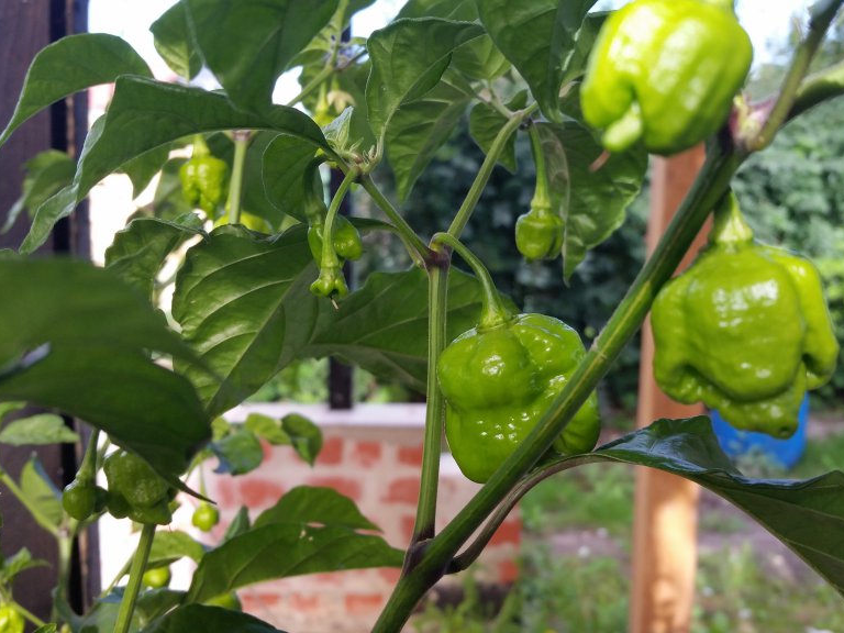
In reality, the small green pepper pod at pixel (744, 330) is 0.04 m wide.
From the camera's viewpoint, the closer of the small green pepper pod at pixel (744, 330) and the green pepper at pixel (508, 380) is the small green pepper pod.
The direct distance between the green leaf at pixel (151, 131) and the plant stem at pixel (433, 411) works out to 0.11 m.
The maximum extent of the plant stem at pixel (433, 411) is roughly 0.08 m.
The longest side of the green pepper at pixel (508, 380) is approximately 0.06 m.
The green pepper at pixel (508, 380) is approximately 0.04 m in width.
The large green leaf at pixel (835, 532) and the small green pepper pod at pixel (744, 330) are 0.07 m apart.
